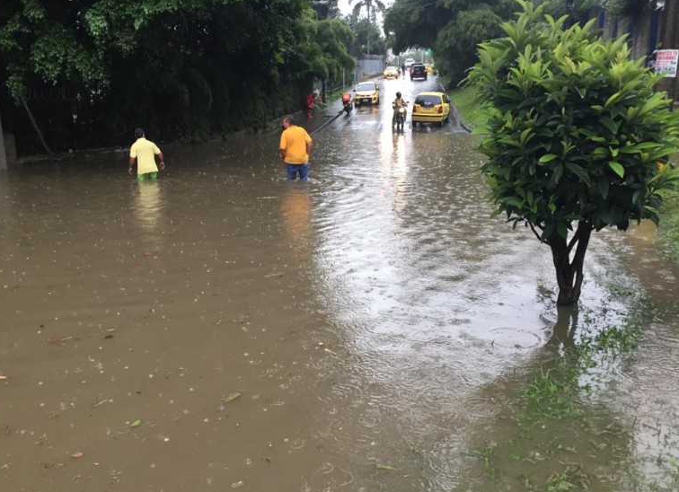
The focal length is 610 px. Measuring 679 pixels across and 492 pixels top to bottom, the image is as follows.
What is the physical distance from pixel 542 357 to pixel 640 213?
1422 millimetres

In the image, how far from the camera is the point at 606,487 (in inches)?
122

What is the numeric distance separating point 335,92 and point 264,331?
5329cm

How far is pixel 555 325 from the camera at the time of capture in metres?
5.23

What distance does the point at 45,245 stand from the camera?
26.0 ft

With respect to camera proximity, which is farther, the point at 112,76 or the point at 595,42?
the point at 112,76

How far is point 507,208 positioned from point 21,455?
4.00m

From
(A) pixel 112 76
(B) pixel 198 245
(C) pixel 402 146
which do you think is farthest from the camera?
(C) pixel 402 146

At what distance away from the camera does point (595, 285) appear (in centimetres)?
629

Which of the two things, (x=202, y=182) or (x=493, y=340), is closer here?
(x=493, y=340)

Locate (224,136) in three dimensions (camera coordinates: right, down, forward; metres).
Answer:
(-4.87, -4.61, 25.70)

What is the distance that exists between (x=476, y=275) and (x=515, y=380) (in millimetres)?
2491

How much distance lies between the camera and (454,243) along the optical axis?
26.6ft

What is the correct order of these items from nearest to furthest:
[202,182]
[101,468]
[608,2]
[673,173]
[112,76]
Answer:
[101,468]
[673,173]
[202,182]
[112,76]
[608,2]

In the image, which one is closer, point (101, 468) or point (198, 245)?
point (101, 468)

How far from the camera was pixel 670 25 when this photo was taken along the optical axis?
1860 centimetres

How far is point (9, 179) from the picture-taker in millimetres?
13668

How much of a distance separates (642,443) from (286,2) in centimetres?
1522

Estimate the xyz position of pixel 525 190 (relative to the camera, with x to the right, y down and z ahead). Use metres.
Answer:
(1.51, -0.45, 4.92)

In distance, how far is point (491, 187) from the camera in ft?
17.7

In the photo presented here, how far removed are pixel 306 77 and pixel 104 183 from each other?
26716mm

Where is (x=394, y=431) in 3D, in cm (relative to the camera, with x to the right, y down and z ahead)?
(33, 112, 368)

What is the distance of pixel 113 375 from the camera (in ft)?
14.3
